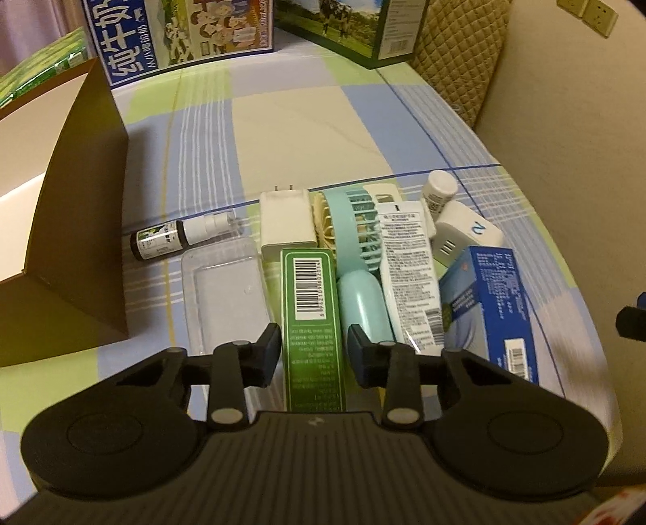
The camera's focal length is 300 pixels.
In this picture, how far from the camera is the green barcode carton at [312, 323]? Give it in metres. Approx. 0.156 m.
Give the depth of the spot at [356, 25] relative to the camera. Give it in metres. Approx. 0.349 m.
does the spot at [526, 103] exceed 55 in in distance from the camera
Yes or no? No.
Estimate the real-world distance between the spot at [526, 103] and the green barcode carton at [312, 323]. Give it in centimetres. Approx. 88.4 cm.
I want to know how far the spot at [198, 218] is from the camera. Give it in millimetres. Approx. 227 mm.
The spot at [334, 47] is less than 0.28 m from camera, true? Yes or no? No.
